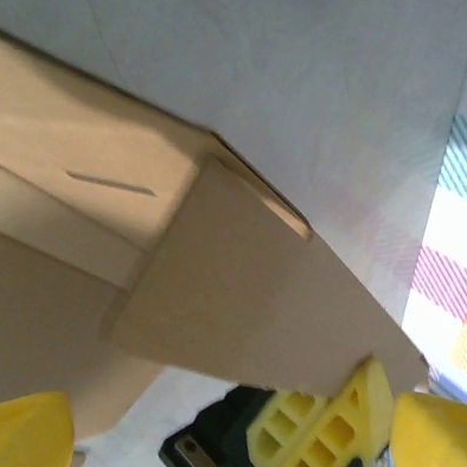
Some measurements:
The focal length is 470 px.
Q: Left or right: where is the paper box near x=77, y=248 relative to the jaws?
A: left
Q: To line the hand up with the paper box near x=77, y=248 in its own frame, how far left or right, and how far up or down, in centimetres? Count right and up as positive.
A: -8.6, -4.8
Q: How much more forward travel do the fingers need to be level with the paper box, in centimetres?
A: 16.9
